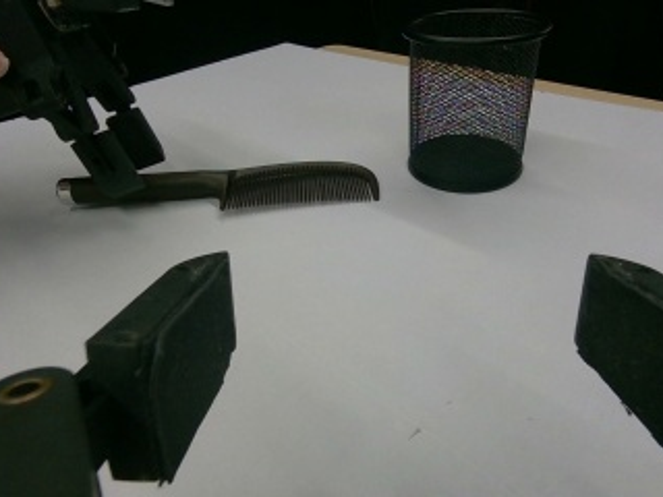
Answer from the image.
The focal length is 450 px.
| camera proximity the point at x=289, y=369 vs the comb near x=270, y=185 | The point at x=289, y=369. |
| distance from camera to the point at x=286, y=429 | 176 mm. |
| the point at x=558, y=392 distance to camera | 173 mm. |
